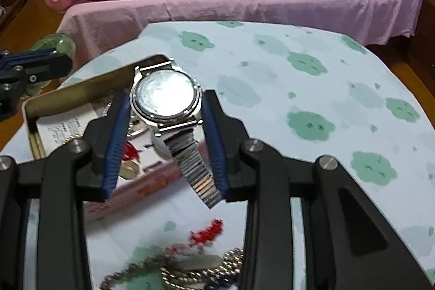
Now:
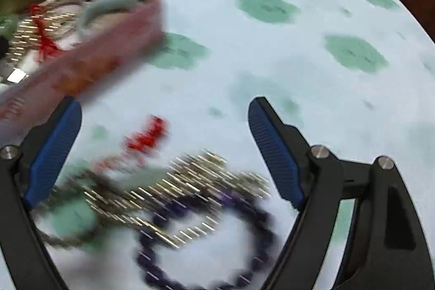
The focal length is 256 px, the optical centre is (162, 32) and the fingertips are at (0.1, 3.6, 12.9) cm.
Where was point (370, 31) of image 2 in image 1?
[389, 145]
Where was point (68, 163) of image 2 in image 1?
[143, 247]
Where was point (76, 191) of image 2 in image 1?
[151, 269]
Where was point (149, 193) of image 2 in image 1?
[205, 272]
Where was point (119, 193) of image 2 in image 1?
[182, 271]
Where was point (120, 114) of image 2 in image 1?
[186, 213]
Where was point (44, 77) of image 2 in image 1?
[131, 186]
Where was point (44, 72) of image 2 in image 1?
[132, 183]
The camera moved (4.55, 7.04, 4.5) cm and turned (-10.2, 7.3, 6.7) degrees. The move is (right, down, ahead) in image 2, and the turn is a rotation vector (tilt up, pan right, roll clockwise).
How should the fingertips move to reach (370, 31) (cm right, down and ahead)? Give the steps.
In image 1: (389, 145)
Lens distortion: too large to triangulate
Depth by eye: about 20.7 cm
Right of the camera: about 22.4 cm
Down from the camera: about -0.2 cm
From the fingertips = (right, down, depth) - fingertips = (22.4, -0.2, 20.7) - (0.1, 3.6, 12.9) = (22.3, -3.8, 7.8) cm
Between the fingers? no
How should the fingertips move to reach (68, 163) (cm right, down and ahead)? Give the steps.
In image 1: (143, 247)
Lens distortion: too large to triangulate
Depth by eye: about 15.4 cm
Right of the camera: about -6.5 cm
Down from the camera: about 9.2 cm
From the fingertips = (right, down, depth) - fingertips = (-6.5, 9.2, 15.4) - (0.1, 3.6, 12.9) = (-6.6, 5.6, 2.5) cm
Between the fingers? no
